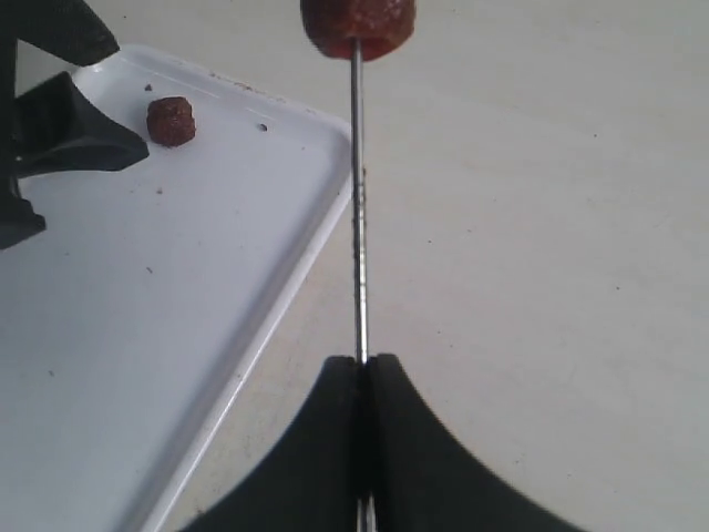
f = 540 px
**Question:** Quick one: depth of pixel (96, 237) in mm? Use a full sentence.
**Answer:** Pixel (96, 237) has a depth from the camera of 294 mm.

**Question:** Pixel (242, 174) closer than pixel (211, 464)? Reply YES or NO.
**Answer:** NO

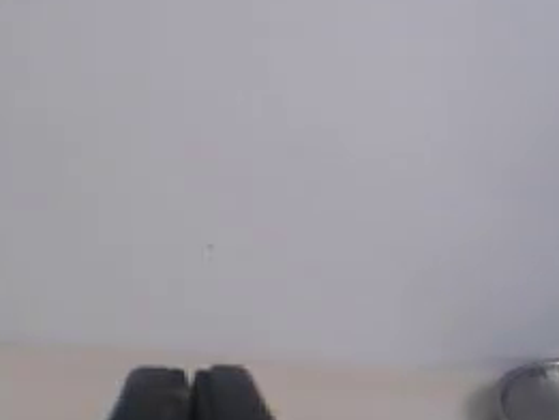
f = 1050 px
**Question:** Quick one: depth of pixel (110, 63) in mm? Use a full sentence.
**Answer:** Pixel (110, 63) has a depth from the camera of 604 mm.

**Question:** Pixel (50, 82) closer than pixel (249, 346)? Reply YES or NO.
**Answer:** YES

